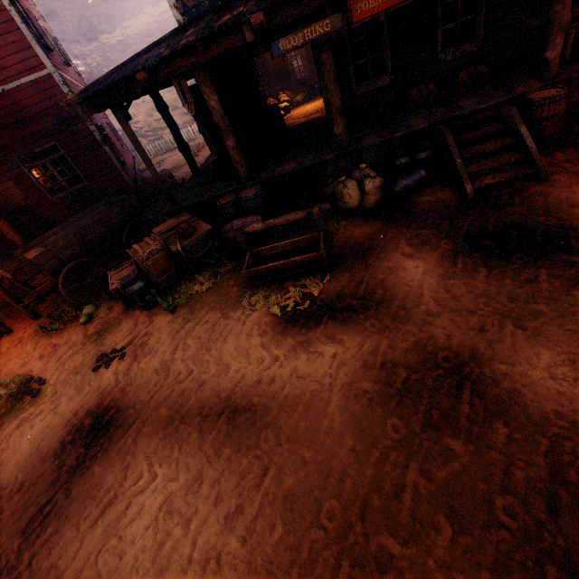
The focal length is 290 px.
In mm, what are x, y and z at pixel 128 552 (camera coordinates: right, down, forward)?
(-1598, 2615, 2881)

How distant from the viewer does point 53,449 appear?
13.8ft

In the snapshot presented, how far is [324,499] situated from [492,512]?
1343mm

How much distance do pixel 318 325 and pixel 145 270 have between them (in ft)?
13.1

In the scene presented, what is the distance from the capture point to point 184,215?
7.47m

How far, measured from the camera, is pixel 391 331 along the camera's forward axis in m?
3.80

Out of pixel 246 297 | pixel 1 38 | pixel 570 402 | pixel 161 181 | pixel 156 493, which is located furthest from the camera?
pixel 1 38

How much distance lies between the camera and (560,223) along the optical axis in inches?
166

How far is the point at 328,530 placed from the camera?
250 cm

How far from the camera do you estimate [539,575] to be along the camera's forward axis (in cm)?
196

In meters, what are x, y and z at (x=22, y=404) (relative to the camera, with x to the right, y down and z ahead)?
(-4.82, 2.08, 5.22)

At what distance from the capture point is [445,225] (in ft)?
16.5

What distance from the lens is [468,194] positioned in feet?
17.2

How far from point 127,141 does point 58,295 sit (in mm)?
24752

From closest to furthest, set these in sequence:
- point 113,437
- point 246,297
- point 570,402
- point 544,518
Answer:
point 544,518, point 570,402, point 113,437, point 246,297

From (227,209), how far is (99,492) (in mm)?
5548

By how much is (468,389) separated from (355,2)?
6282 millimetres

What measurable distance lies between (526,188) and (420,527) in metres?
5.54

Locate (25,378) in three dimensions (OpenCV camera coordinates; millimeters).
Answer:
(-5142, 1737, 5645)

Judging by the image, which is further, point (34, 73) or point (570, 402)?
point (34, 73)

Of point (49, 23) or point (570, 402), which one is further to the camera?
point (49, 23)

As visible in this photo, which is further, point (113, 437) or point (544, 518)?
point (113, 437)

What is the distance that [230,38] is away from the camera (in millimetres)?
5246
